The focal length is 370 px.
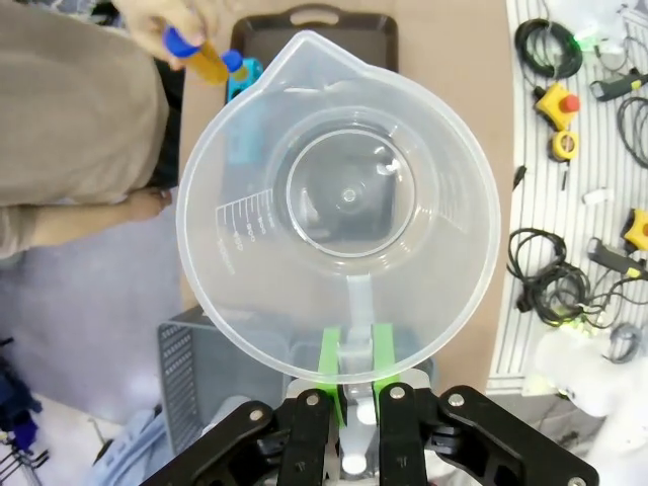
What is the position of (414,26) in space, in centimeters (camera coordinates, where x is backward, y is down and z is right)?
(-55.5, -39.1, 15.5)

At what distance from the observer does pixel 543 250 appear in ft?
2.393

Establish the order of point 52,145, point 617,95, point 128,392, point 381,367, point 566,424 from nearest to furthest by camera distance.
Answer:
point 381,367, point 52,145, point 617,95, point 566,424, point 128,392

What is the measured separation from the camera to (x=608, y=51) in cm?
60.9

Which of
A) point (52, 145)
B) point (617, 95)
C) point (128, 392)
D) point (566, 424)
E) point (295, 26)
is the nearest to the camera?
point (52, 145)

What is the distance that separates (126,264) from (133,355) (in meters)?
0.507

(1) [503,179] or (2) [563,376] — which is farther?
(2) [563,376]

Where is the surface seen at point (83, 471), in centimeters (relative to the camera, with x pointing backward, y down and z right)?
(-197.4, 168.6, -184.5)

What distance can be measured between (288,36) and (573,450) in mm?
2356

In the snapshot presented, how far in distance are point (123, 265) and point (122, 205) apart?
1.179 m

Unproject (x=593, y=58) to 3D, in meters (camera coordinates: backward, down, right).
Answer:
(-0.632, -0.461, 0.645)

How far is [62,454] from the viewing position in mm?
1992

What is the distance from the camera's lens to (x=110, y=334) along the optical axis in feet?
5.743

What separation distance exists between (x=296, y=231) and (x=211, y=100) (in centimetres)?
52.8

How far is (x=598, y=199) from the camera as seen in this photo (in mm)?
665

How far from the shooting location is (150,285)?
5.504 ft

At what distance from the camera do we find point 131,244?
165.8 centimetres

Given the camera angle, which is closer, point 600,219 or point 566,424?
point 600,219

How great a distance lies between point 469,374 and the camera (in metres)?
0.647

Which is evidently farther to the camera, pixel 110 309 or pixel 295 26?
pixel 110 309

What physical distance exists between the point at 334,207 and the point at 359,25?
52.4 centimetres

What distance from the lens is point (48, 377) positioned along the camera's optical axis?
6.160 ft

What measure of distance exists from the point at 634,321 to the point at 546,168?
503 mm
